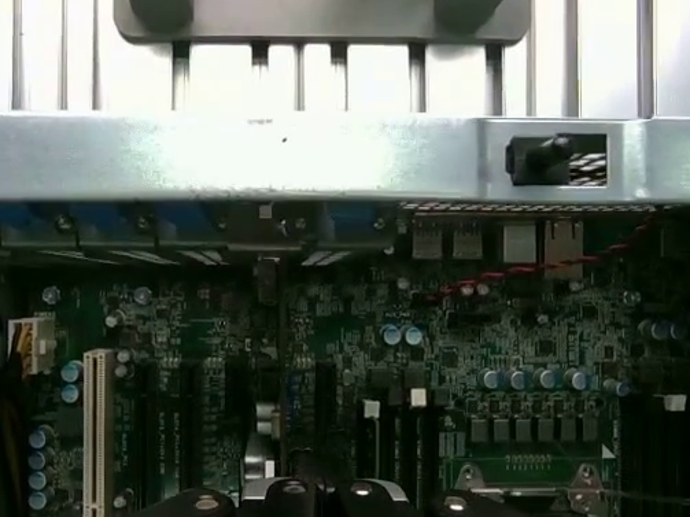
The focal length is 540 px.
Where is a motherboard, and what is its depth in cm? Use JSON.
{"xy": [472, 355], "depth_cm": 25.1}
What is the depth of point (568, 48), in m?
0.28
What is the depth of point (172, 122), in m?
0.10
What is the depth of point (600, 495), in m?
0.25
